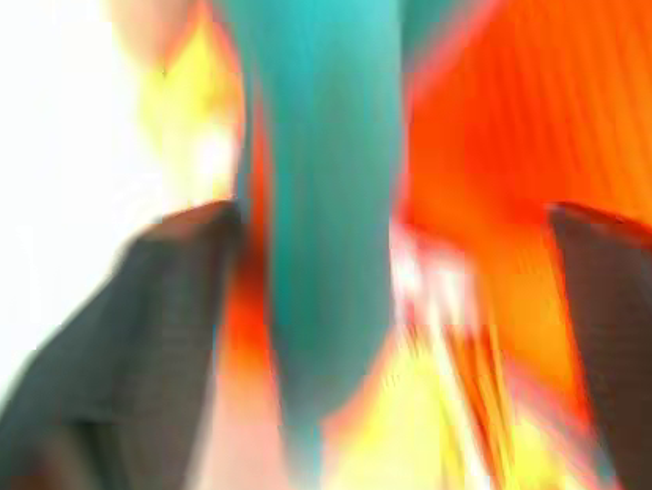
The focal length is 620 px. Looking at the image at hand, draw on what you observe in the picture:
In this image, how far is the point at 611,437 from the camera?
0.082 meters

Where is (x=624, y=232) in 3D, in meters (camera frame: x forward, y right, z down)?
(0.082, 0.041, -0.002)

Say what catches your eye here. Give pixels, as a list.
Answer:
- teal strap (317, 181)

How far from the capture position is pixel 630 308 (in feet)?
0.246

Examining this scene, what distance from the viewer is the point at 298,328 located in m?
0.097

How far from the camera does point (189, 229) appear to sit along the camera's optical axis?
82 mm

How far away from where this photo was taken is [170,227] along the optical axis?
3.23 inches

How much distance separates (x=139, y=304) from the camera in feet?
0.229

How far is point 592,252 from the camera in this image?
90 mm

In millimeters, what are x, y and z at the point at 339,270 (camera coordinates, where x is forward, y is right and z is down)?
(94, 2, 4)

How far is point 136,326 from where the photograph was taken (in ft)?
0.223
